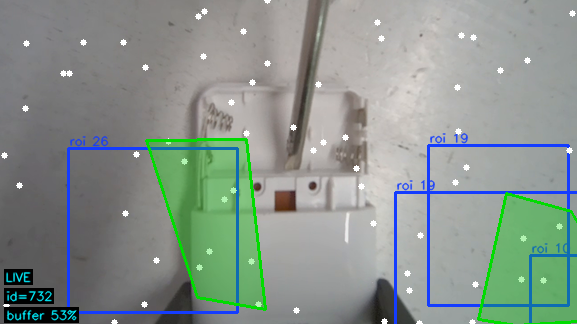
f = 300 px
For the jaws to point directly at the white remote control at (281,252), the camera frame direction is up.
